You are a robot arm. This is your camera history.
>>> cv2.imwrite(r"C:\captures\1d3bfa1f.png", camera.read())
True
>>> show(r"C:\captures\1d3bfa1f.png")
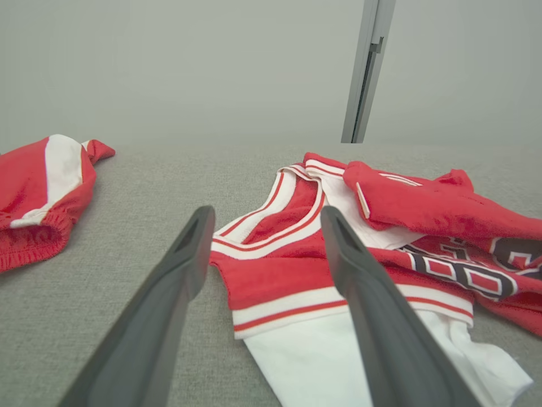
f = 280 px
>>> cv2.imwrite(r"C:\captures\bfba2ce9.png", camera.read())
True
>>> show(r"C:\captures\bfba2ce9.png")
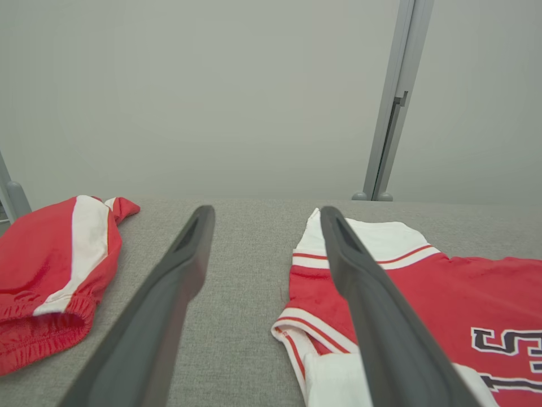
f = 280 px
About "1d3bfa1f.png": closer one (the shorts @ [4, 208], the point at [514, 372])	the point at [514, 372]
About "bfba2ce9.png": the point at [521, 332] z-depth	22.1 cm
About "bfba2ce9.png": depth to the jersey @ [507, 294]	25.7 cm
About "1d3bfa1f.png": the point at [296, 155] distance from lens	39.8 cm
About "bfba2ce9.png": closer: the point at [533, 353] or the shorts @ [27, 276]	the point at [533, 353]
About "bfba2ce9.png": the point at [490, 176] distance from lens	71.1 cm
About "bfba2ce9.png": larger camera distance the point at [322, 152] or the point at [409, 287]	the point at [322, 152]
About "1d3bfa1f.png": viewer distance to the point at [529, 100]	69.3 cm
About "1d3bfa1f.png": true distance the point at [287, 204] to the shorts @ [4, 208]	26.5 cm
